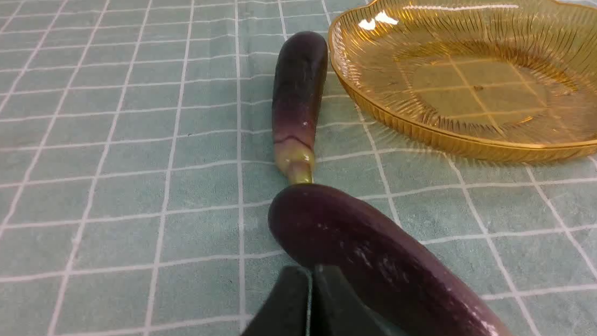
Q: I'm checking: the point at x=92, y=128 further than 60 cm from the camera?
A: no
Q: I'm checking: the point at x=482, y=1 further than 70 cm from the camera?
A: no
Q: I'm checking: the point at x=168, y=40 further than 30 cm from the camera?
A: yes
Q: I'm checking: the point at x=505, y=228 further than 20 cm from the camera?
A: yes
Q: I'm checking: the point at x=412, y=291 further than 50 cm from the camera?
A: no
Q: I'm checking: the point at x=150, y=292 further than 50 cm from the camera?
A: no
